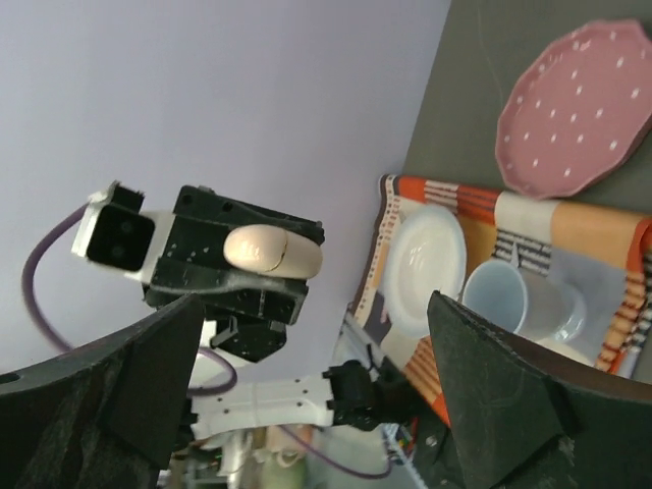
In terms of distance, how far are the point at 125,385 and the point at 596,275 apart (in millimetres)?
435

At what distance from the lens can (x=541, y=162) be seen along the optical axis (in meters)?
0.480

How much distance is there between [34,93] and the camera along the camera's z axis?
2.084ft

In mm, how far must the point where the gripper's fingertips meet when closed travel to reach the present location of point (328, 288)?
753

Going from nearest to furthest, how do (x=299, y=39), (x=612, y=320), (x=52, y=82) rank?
(x=612, y=320) < (x=52, y=82) < (x=299, y=39)

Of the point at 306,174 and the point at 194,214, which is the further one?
the point at 306,174

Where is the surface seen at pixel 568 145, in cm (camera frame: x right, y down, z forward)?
(27.6, -11.6, 44.8)

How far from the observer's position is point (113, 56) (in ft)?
2.142

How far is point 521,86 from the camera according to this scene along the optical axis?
51.6 cm

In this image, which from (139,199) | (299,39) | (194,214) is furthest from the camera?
(299,39)

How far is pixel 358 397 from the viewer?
56.7 centimetres

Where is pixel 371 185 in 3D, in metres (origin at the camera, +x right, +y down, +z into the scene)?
(0.097, -0.133, 0.858)

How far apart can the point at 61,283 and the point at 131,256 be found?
1.841 feet

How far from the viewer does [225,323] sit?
386 millimetres

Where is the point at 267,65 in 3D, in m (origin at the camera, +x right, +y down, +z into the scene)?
(-0.107, -0.334, 0.729)

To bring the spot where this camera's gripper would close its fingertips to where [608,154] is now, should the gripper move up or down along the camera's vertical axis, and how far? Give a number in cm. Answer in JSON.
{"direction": "up", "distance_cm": 11.5}

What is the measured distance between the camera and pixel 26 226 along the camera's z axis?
2.247ft

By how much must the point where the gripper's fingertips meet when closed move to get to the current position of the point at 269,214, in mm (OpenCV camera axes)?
(-37, -44, 136)

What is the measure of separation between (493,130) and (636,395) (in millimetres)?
585

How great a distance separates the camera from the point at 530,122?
0.505 meters

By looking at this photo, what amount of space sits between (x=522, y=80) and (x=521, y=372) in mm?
539

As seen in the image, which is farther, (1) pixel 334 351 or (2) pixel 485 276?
(1) pixel 334 351

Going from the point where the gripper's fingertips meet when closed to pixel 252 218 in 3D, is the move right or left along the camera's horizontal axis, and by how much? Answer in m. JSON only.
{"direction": "left", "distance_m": 0.041}

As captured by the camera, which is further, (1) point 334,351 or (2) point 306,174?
(1) point 334,351

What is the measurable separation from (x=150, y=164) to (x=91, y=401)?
2.356 feet

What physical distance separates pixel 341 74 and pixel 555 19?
37.7 centimetres

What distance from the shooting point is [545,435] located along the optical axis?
2.87 inches
